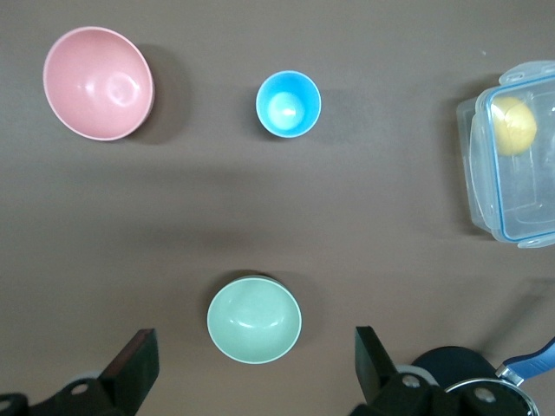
### Distance from the jaw tips to the green bowl at (255, 321) along the approach axis? A rough figure will do. Spell it out.
Thirty-five centimetres

### From the tips of the fingers, how far forward along the approach axis is the blue bowl at (288, 99)? A rough figure will do. Spell it out.
Thirty-two centimetres

### What's the planar correction from the current tool axis to the blue bowl at (288, 99)? A rough figure will do. Spell it out.
Three centimetres to the right, eighteen centimetres up

### Relative to the TCP, is the green bowl at (255, 321) off to the right?
Nope

